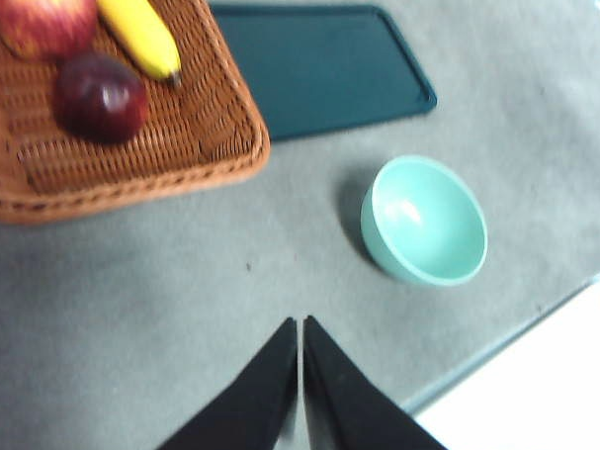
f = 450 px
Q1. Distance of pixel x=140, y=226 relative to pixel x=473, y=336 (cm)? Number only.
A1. 31.7

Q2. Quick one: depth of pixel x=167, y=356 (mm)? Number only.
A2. 312

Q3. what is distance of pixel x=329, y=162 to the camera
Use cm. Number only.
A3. 44.1

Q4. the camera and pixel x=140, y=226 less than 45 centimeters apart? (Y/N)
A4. Y.

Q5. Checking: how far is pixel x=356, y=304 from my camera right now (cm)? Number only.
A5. 39.1

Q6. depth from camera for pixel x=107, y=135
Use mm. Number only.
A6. 314

